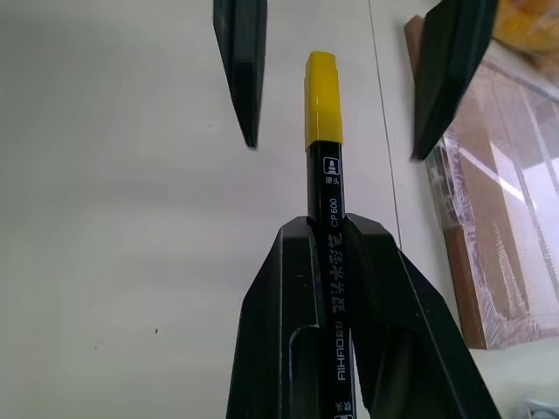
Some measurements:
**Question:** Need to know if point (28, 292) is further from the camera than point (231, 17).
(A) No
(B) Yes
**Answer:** (B) Yes

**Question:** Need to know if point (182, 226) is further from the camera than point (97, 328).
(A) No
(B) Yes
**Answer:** (B) Yes

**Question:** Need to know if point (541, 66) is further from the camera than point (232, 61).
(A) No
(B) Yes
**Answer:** (B) Yes

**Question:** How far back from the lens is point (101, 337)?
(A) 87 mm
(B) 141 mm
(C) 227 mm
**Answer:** (B) 141 mm

